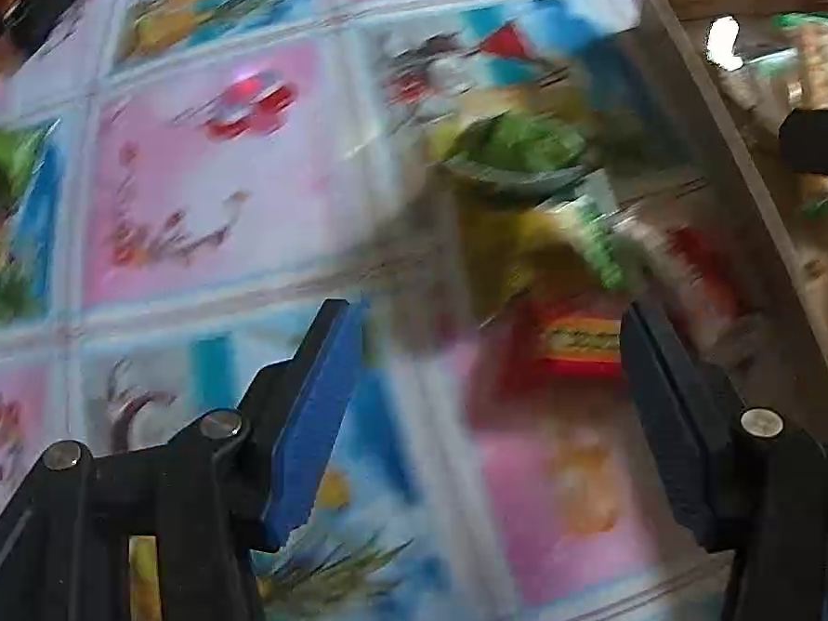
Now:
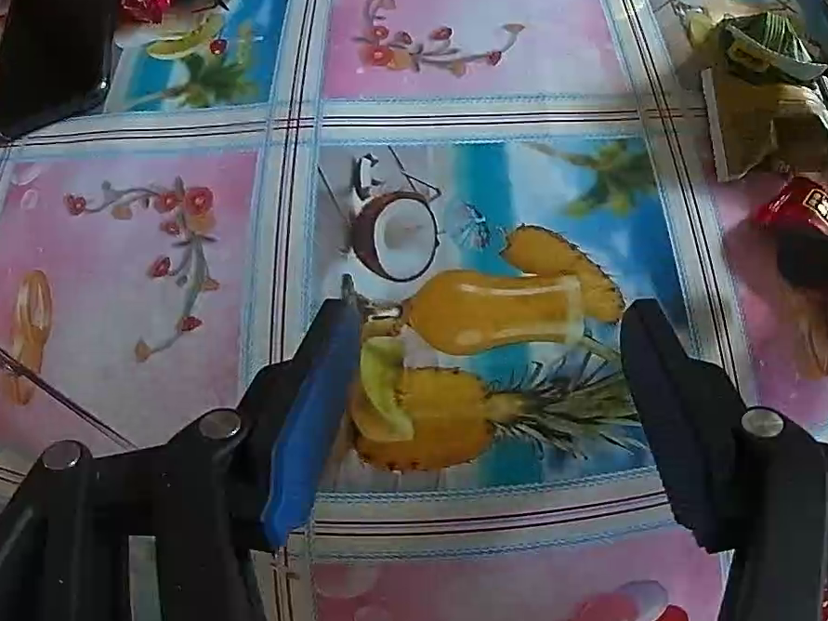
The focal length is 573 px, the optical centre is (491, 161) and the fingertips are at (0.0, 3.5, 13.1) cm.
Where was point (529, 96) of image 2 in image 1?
[251, 276]
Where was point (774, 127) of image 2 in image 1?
[521, 261]
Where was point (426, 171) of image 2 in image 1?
[167, 371]
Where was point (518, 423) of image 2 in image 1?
[265, 604]
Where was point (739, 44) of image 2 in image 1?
[460, 172]
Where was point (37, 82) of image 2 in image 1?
out of view
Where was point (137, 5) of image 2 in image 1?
out of view
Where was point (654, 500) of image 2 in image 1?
out of view
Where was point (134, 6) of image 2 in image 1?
out of view
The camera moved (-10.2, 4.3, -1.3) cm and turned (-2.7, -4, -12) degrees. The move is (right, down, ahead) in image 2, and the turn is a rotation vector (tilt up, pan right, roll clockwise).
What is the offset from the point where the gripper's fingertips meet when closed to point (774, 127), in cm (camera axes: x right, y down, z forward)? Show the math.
Same point in image 1: (521, 261)
Lens distortion: too large to triangulate
Depth by eye ≈ 21.1 cm
Right of the camera ≈ 11.4 cm
Down from the camera ≈ -1.3 cm
Offset = (right, down, depth) - fingertips = (11.4, -1.3, 21.1) - (0.0, 3.5, 13.1) = (11.4, -4.8, 8.0) cm
Between the fingers? no
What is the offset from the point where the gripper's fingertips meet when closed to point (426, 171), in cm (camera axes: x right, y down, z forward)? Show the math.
Same point in image 1: (167, 371)
Lens distortion: too large to triangulate
Depth by eye ≈ 21.0 cm
Right of the camera = (x - centre x) * depth / focal length = (426 - 491) * 21.0 / 573 = -2.4 cm
Down from the camera = (y - centre y) * depth / focal length = (171 - 161) * 21.0 / 573 = 0.4 cm
Offset = (right, down, depth) - fingertips = (-2.4, 0.4, 21.0) - (0.0, 3.5, 13.1) = (-2.4, -3.1, 7.9) cm
Between the fingers? no
